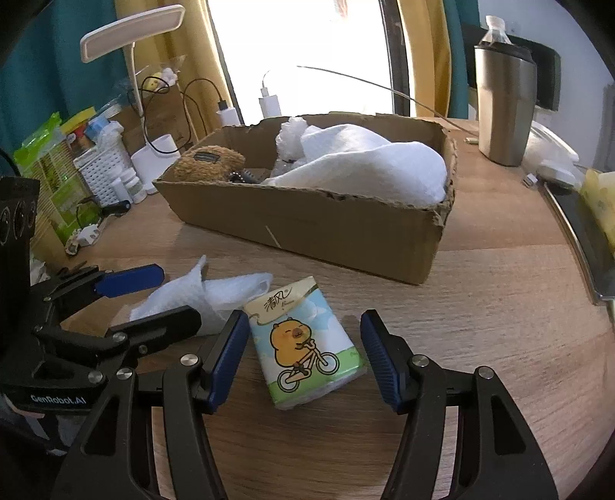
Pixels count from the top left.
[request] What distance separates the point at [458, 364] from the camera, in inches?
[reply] ~3.9 inches
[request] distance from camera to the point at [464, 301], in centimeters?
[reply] ~12.5 centimeters
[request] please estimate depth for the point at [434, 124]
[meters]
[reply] ~0.157 meters
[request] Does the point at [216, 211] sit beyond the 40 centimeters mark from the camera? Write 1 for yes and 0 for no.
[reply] 0
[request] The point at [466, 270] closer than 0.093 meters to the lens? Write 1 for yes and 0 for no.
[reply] 0
